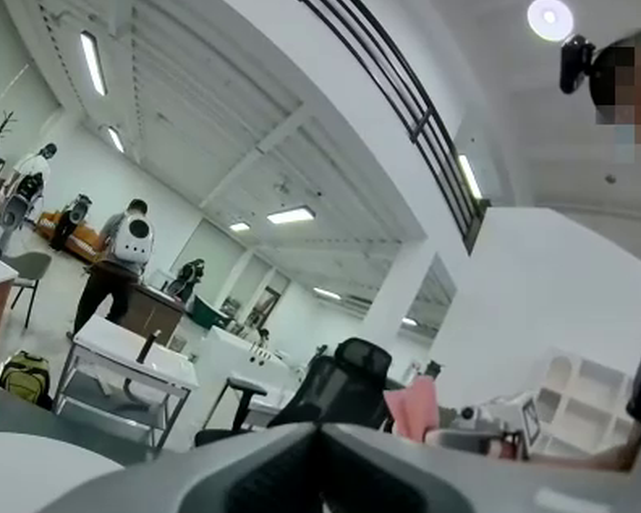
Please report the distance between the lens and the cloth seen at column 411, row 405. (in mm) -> About 192 mm from the camera.
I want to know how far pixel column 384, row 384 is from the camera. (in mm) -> Depth: 1133 mm.
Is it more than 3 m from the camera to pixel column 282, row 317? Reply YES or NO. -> YES
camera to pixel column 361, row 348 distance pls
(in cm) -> It's roughly 129.1 cm from the lens.
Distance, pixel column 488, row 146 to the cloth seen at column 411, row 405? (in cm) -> About 481.4 cm, straight-line.
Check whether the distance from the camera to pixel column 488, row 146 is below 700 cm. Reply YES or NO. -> YES
